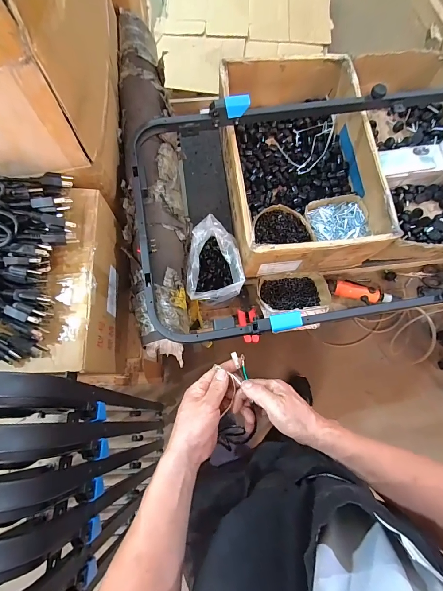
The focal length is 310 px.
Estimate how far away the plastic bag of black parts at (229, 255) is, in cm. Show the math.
Endpoints: (212, 214), (212, 303)
Actual span ≈ 21.1 cm
Apparent span = 303 − 214 = 89 px
Depth = focal length × actual span ÷ apparent span = 310 × 21.1 ÷ 89 = 73.5 cm
